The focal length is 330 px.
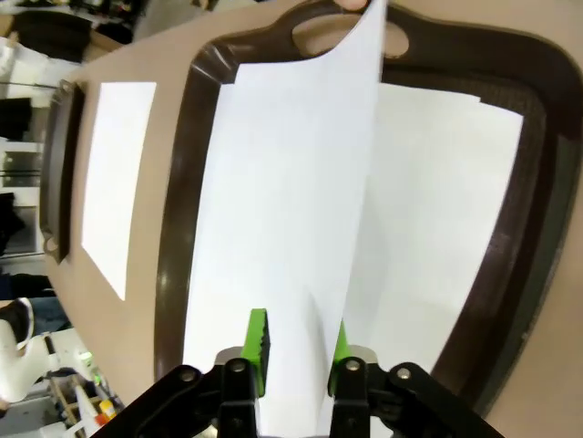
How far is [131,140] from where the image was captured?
0.384m

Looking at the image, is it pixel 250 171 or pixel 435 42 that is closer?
pixel 435 42

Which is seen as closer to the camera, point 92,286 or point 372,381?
point 372,381

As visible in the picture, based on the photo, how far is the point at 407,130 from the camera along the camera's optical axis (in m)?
0.177

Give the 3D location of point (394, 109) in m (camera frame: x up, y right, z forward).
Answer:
(0.070, 0.059, 0.180)

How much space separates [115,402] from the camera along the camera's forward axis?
800 mm

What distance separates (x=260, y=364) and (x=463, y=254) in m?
0.121

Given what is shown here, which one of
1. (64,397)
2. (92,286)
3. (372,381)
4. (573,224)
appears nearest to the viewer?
(372,381)

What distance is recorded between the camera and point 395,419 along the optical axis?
0.297ft

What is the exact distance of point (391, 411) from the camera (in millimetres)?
91

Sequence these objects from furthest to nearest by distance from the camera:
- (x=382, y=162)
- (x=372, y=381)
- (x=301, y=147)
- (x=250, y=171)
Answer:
(x=250, y=171) > (x=301, y=147) > (x=382, y=162) > (x=372, y=381)

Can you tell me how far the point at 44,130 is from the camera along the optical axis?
3264mm

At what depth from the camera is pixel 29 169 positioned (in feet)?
10.525

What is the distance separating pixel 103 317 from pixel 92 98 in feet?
1.302

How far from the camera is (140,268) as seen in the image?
0.378 meters

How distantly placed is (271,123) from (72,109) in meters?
0.532

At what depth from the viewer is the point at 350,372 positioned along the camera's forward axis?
0.096 m

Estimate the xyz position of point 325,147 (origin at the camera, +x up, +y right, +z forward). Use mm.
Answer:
(53, 20, 207)

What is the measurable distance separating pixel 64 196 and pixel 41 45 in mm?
1735

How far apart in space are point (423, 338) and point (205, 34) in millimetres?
331

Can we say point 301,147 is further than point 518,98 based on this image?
Yes

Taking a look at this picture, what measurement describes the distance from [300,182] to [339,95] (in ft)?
0.212

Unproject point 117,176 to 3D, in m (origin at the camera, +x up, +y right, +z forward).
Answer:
(0.074, -0.251, 0.415)
